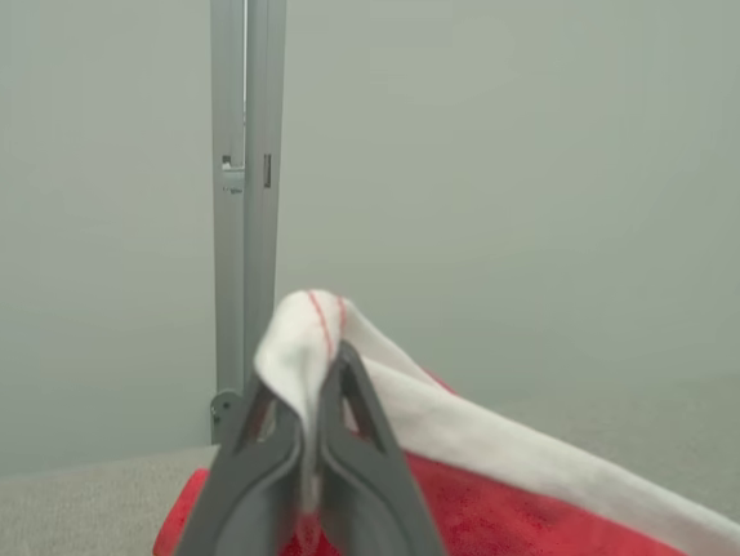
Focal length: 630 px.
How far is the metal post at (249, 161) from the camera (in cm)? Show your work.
True size ≈ 7.3 cm
Edges: (213, 161), (284, 161)
Apparent size = 284 − 213 = 71 px
Depth = focal length × true size / apparent size = 630 × 7.3 / 71 = 64.8 cm
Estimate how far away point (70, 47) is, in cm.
53.9
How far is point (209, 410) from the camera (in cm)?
72.2
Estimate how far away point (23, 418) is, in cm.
65.1
